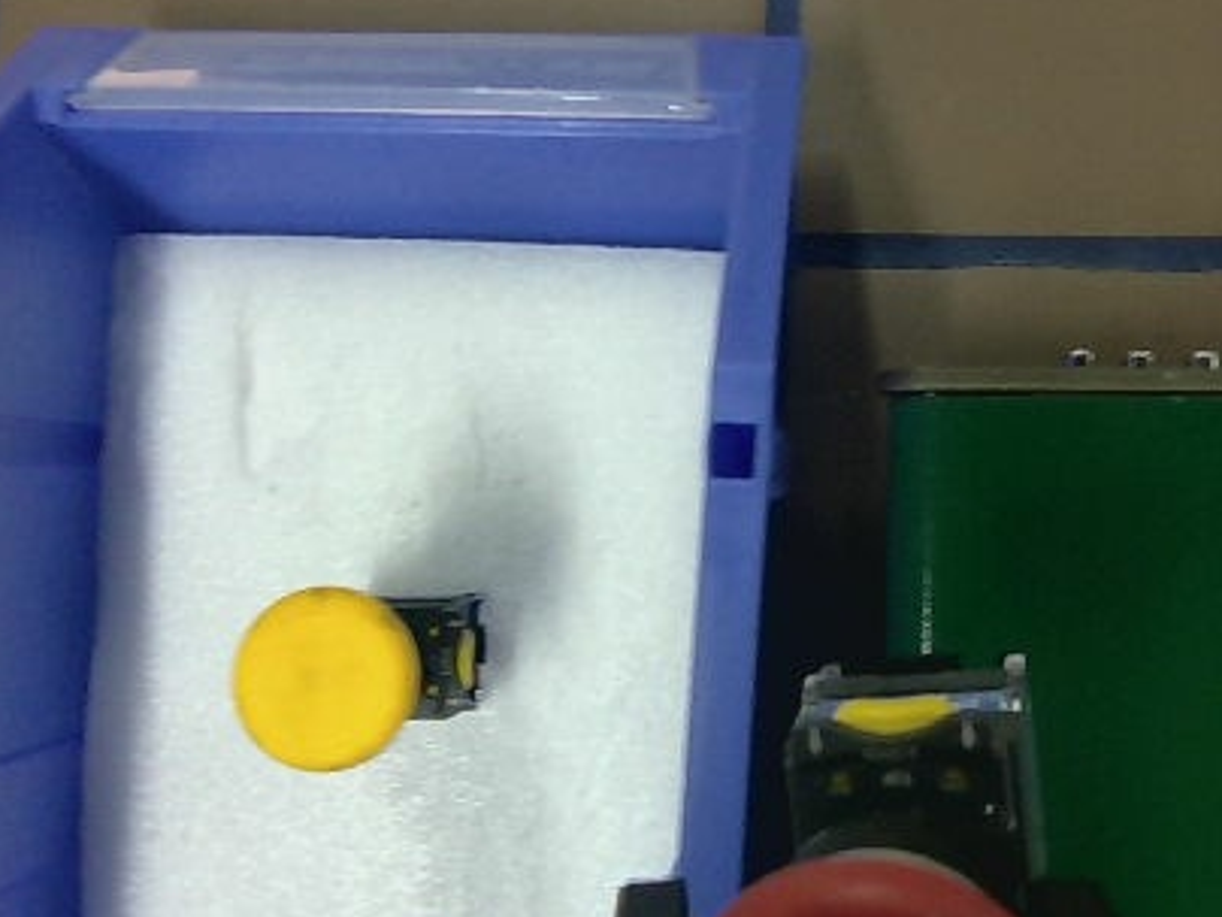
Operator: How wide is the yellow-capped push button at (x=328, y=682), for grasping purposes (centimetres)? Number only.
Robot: 3.8
